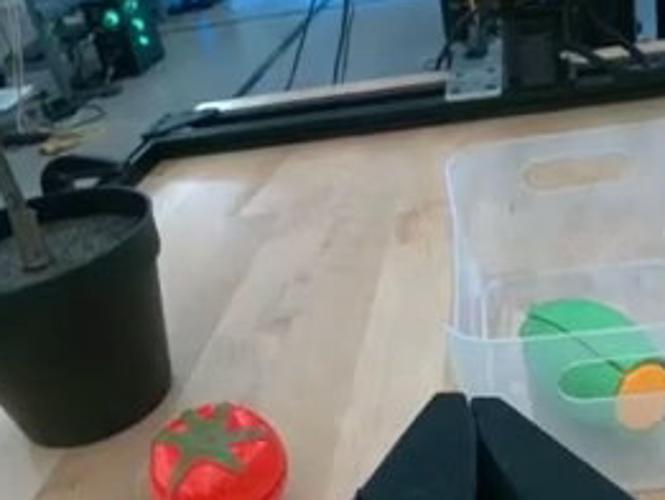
Compare the point at (49, 187) with the point at (80, 401): which one is closer to the camera? -> The point at (80, 401).
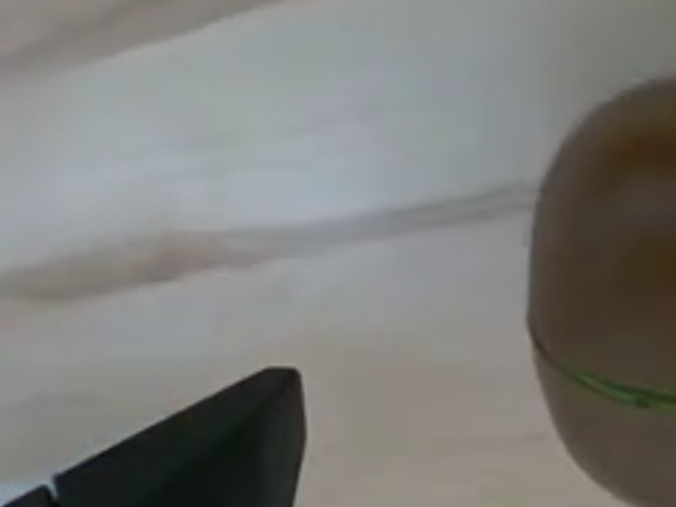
Compare the point at (85, 235) with the point at (550, 288): which one is closer to the camera? -> The point at (550, 288).
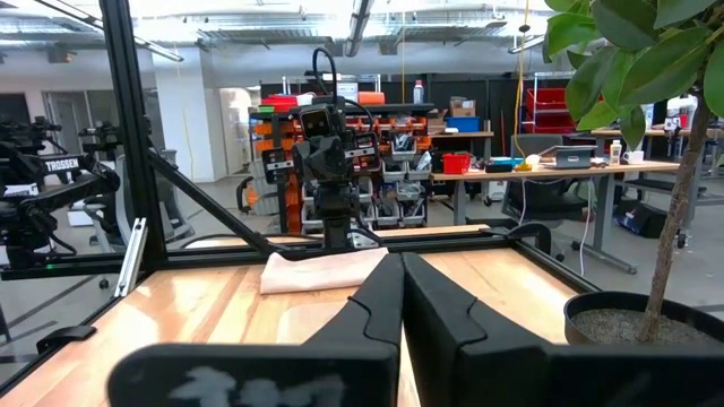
Compare the point at (465, 328) with the point at (194, 25): which one is closer to the camera? -> The point at (465, 328).
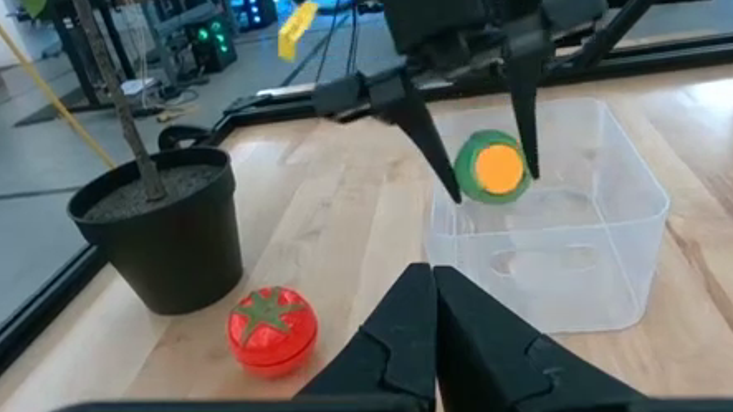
Compare the point at (669, 20) with the point at (308, 268): which one is closer to the camera? -> The point at (308, 268).
